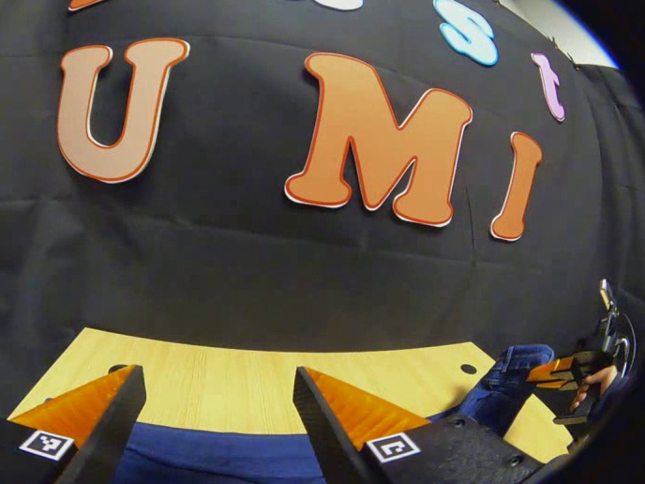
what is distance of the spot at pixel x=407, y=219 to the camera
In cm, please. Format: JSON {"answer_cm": 58.8}
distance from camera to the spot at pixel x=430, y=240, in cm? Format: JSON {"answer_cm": 62.9}
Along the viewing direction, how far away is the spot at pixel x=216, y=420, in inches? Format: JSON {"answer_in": 18.7}
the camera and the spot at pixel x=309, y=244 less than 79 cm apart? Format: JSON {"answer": true}
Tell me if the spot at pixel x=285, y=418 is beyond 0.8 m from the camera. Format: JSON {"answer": false}
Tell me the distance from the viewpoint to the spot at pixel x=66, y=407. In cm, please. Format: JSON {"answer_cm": 6.7}
